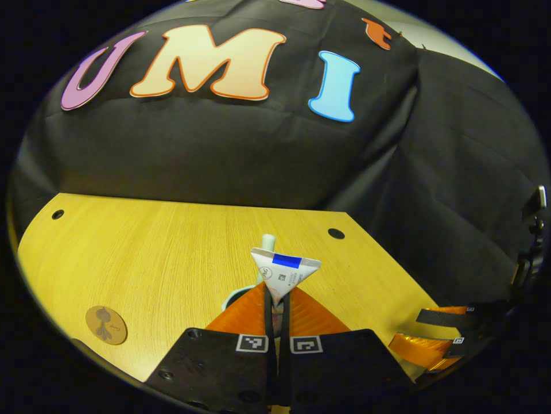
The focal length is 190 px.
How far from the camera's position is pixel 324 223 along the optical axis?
0.56 m

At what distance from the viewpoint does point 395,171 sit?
23.43 inches

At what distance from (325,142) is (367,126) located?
0.18m

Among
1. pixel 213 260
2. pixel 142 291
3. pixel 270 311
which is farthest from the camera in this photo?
pixel 213 260

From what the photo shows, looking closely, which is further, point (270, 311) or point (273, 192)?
point (273, 192)

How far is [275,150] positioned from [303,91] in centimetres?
21.1

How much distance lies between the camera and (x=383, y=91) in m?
0.44

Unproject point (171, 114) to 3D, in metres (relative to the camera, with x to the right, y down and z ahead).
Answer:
(-0.254, -0.257, 0.342)

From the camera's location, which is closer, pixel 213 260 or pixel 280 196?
pixel 213 260

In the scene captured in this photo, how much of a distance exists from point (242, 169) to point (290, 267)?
0.41m

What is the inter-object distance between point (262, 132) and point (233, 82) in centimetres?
17.5

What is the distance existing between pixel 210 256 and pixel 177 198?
10.08 inches

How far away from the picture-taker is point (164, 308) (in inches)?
7.58

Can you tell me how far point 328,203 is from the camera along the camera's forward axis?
25.93 inches

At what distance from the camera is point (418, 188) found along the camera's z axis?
1.688ft

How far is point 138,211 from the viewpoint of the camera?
387mm

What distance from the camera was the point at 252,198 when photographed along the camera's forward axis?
548mm

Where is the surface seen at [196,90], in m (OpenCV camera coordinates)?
(-0.193, -0.318, 0.327)

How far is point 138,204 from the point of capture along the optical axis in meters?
0.41

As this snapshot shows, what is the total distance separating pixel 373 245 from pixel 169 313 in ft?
1.86

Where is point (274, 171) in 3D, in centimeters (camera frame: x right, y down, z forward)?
(-0.4, -11.7, 51.8)

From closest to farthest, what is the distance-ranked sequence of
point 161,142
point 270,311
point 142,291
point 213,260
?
point 270,311 → point 142,291 → point 213,260 → point 161,142
